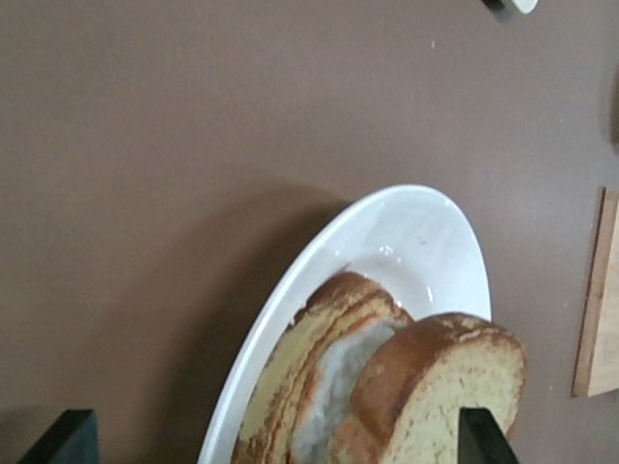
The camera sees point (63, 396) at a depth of 0.17m.
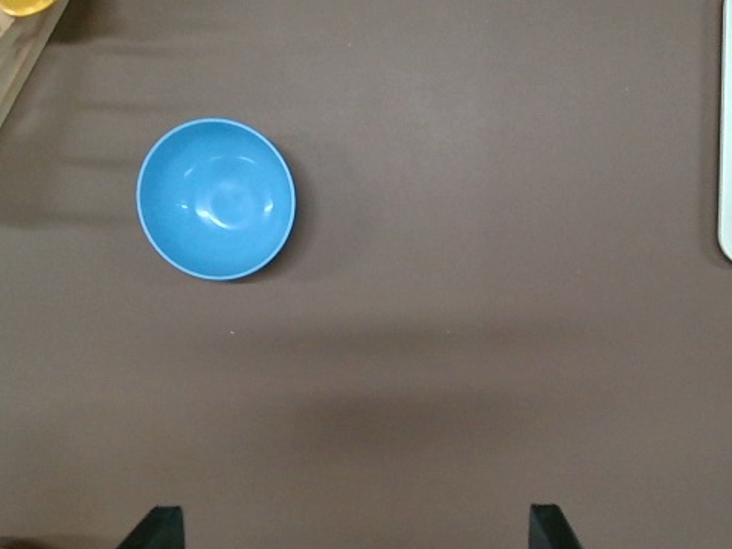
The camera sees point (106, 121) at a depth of 0.55m.
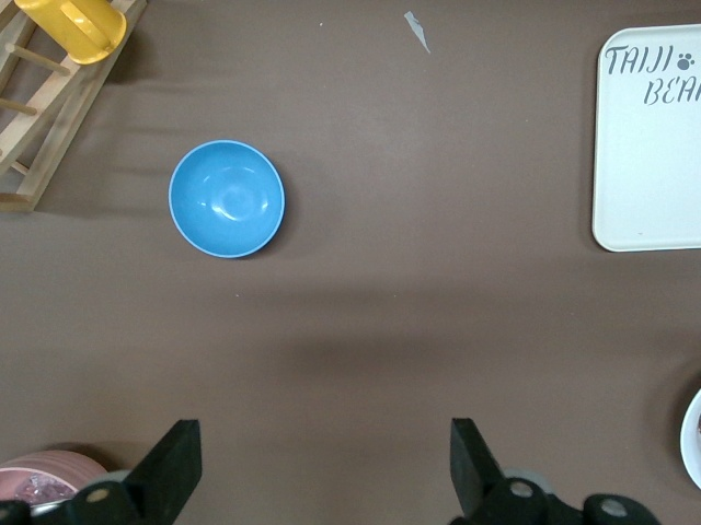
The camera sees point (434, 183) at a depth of 0.53m.
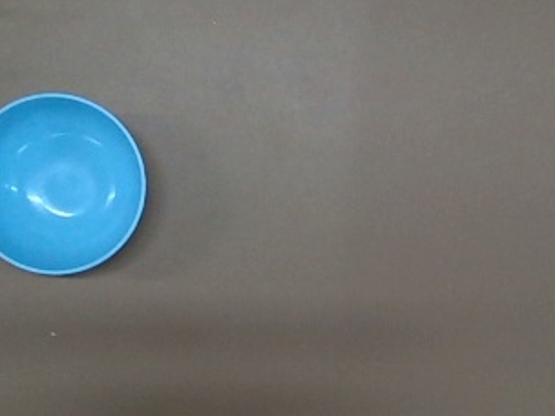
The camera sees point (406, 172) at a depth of 0.60m.
